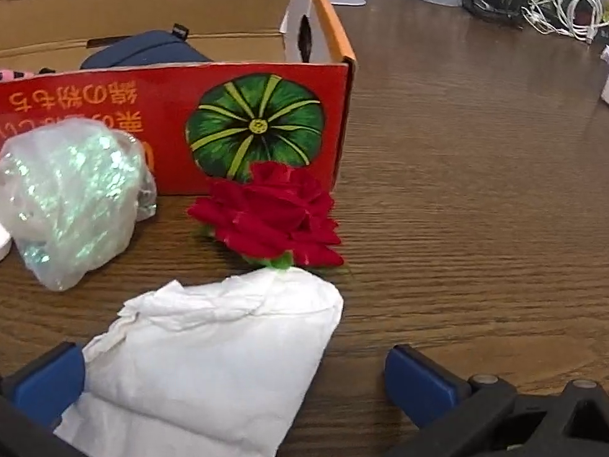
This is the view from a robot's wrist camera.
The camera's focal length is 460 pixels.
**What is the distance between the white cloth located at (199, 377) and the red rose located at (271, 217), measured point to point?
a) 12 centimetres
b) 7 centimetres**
b) 7 centimetres

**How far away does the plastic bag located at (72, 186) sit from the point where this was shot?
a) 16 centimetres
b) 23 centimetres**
a) 16 centimetres

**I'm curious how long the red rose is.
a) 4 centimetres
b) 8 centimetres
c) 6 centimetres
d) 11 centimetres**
c) 6 centimetres

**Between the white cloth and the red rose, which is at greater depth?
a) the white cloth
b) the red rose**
b) the red rose

